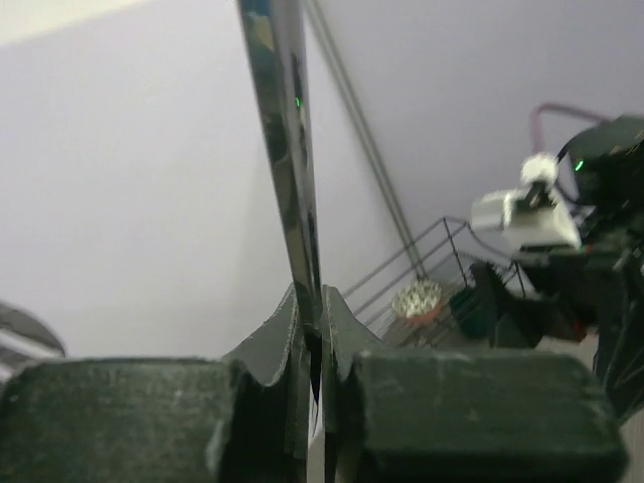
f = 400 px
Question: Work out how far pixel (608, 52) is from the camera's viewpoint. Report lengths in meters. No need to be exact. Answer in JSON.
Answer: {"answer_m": 0.62}

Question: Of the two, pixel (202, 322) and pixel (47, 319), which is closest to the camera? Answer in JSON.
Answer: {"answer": "pixel (47, 319)"}

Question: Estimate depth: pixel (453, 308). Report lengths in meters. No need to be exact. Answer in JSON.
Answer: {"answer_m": 0.95}

